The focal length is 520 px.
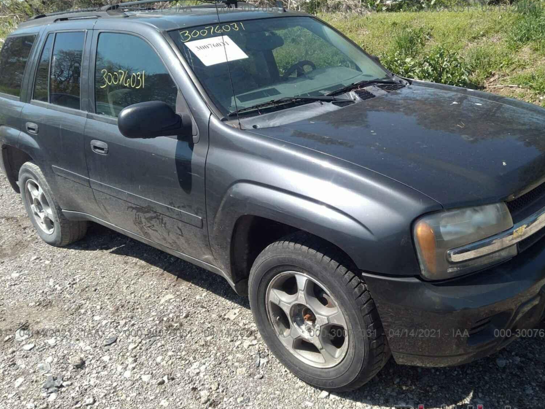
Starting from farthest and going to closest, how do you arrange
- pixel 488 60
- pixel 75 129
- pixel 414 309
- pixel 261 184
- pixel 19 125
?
pixel 488 60, pixel 19 125, pixel 75 129, pixel 261 184, pixel 414 309

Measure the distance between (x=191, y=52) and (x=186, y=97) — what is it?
0.33 metres

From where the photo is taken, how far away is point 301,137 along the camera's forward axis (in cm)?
263

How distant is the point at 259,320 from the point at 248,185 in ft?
2.47

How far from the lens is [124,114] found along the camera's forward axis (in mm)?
2769

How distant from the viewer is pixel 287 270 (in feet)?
8.51

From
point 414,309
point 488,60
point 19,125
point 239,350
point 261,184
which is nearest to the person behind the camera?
point 414,309

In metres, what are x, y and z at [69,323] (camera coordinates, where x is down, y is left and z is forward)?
(0.80, 1.36, 3.62)

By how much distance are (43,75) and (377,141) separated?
2.88 m

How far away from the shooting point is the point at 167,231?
3286 mm

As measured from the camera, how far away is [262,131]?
2744 mm

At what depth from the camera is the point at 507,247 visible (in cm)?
225

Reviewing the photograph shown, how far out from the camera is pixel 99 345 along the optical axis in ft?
10.9

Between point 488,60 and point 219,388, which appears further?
point 488,60

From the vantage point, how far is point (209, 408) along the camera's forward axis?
8.90 ft

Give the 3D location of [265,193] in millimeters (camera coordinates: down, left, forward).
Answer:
(-53, 32, 2549)

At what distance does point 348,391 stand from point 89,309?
6.60ft

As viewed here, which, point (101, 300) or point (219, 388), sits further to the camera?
point (101, 300)

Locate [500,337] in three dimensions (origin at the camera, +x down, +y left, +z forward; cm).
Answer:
(58, -99, 223)

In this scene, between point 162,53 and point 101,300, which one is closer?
point 162,53

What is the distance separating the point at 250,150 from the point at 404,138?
0.77m

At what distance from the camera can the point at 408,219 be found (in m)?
2.14

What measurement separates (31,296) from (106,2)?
14.8 metres
